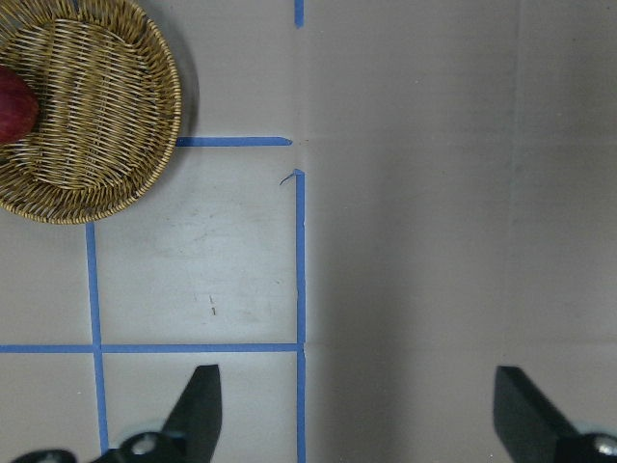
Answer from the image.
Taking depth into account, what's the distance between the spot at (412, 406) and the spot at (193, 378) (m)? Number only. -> 0.460
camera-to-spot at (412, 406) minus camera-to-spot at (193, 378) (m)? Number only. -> 0.400
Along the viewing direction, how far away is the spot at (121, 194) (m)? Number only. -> 0.478
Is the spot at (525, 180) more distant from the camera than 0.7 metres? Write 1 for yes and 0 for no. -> 0
